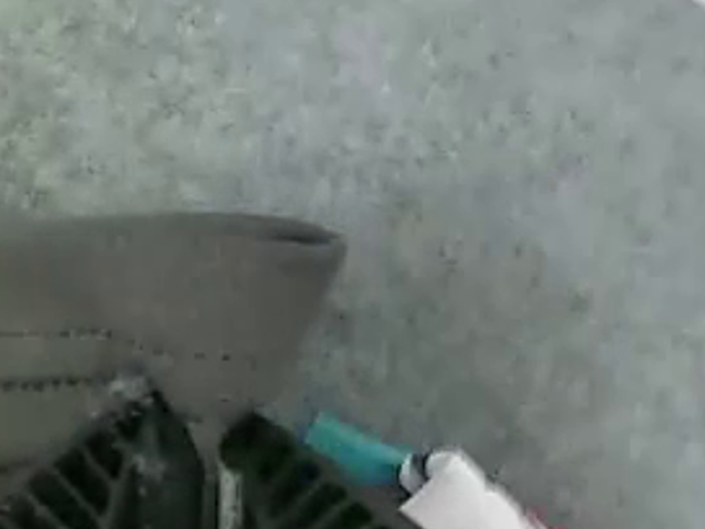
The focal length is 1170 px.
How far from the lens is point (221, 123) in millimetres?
394

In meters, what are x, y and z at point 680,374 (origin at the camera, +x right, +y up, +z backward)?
(0.121, -0.041, -0.450)

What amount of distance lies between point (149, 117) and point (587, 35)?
18.9 cm

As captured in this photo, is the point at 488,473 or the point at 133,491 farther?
the point at 488,473

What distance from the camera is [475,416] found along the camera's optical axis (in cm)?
40.8

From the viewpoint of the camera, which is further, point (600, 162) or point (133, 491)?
point (600, 162)

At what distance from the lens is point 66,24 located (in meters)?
0.378

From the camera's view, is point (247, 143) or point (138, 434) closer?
point (138, 434)

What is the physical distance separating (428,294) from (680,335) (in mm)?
106

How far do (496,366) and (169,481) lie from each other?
302mm

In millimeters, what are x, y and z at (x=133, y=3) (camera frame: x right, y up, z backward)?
(-74, 88, -390)

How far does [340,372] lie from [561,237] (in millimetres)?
108

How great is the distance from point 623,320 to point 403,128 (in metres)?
0.109

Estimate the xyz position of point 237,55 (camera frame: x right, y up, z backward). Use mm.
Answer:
(-40, 72, -403)

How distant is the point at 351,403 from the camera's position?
1.272 feet

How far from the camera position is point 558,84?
461 millimetres

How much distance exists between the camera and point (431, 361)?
406 millimetres

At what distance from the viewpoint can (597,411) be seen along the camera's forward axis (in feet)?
1.411

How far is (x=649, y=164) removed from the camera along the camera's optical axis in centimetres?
47.0

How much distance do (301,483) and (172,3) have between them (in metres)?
0.303

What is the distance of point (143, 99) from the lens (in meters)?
0.384
